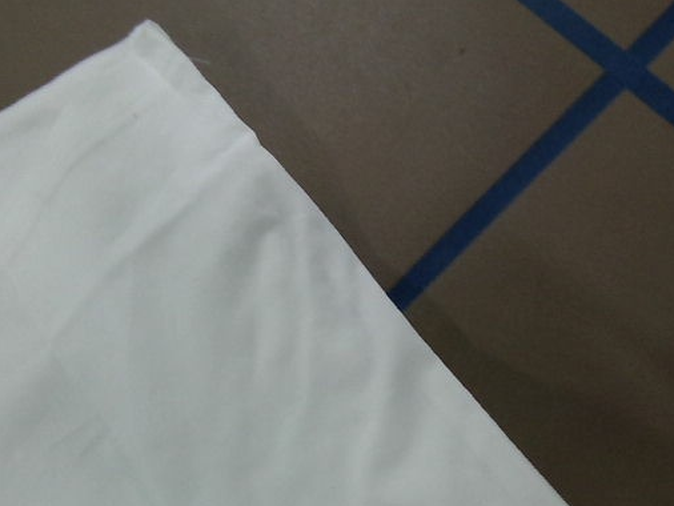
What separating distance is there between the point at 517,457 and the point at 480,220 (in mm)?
88

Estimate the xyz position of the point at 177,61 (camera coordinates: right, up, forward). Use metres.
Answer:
(-0.069, 0.083, 0.275)

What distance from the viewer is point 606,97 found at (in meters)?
0.23

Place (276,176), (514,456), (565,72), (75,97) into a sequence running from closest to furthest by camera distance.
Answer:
(514,456), (565,72), (276,176), (75,97)

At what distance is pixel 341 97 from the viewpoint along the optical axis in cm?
25.6

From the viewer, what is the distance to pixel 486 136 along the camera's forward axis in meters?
0.24

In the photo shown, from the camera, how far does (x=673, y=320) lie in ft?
0.70

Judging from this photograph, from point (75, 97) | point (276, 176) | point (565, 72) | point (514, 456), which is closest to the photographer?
point (514, 456)

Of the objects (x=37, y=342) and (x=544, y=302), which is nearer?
(x=544, y=302)

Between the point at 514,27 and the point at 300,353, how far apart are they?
15.3cm

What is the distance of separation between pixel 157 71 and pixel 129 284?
0.308 ft

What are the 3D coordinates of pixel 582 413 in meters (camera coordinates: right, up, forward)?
(0.088, -0.058, 0.217)

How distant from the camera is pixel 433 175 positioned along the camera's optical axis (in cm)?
24.2

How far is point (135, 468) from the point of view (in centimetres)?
25.4

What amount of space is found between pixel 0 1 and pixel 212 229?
0.16 m

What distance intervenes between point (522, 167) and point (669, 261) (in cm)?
6.3

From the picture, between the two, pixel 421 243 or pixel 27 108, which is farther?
pixel 27 108

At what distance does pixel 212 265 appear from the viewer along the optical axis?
0.842 feet

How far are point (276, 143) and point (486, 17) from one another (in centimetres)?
9.8

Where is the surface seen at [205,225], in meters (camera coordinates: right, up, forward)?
(-0.055, 0.011, 0.260)

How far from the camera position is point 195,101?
26.9 centimetres

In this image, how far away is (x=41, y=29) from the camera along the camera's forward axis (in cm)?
29.8

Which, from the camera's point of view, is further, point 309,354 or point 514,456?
point 309,354
